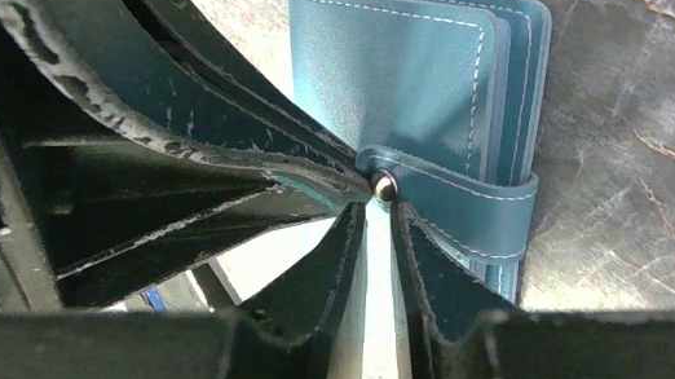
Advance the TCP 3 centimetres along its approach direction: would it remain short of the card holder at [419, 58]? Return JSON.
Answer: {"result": false}
